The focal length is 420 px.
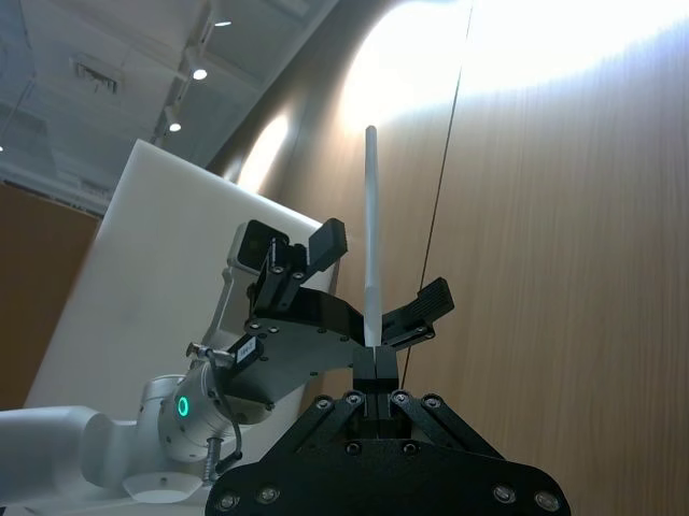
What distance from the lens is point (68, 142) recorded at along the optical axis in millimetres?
3985

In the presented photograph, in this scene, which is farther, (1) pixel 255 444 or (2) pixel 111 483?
(1) pixel 255 444

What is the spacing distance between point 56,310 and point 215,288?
285 millimetres

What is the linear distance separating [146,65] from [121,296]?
113.95 inches

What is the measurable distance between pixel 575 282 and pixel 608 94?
0.872 ft

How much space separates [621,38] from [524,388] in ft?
1.631

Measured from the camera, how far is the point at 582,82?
0.609 metres

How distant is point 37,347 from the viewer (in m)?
0.728

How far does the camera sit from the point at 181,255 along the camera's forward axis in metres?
0.874

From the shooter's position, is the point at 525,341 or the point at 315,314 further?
the point at 525,341

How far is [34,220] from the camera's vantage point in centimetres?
73.9

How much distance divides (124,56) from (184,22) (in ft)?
2.041

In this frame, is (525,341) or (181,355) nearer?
(525,341)

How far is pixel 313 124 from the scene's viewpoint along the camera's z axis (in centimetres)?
172.3

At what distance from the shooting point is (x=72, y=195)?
4.530m

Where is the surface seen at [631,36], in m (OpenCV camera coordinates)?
(0.385, -0.301, 0.566)

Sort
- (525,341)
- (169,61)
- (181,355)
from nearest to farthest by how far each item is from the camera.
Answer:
1. (525,341)
2. (181,355)
3. (169,61)

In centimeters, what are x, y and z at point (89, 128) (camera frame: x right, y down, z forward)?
(-230.6, -116.9, 376.6)

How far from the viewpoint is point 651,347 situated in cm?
43.3

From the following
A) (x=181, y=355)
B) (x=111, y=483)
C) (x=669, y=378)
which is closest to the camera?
(x=111, y=483)

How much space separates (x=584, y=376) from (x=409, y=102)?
795 mm

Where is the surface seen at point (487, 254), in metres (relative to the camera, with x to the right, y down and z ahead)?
(0.219, -0.006, 0.660)

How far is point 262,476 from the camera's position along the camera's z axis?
10.7 cm
